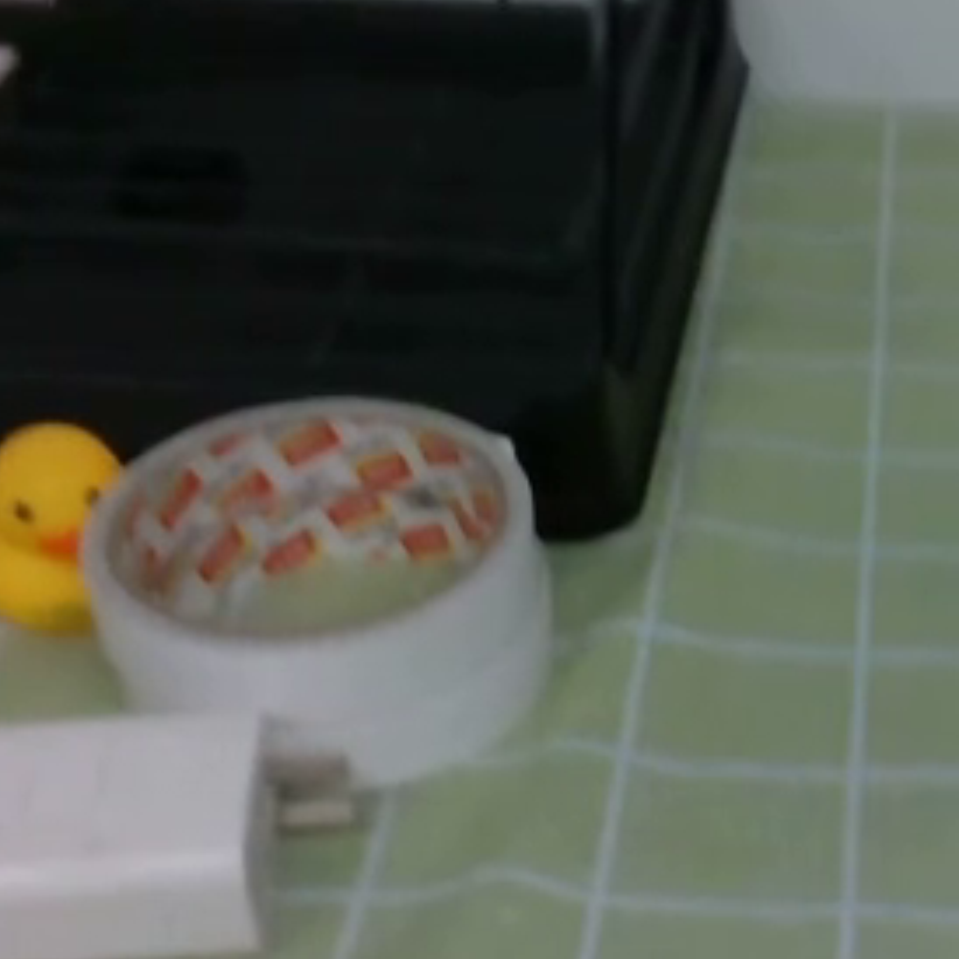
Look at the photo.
Planning a pinch grasp: is the tape roll seen at (320, 565) narrower than the 5.3 cm finger gap?

Nope

Work out whether the white charger block seen at (110, 845) or the tape roll seen at (320, 565) is the more distant one.

tape roll

Looking at this photo, what's the depth of the rack seen at (271, 166) in centimeters?

59.5

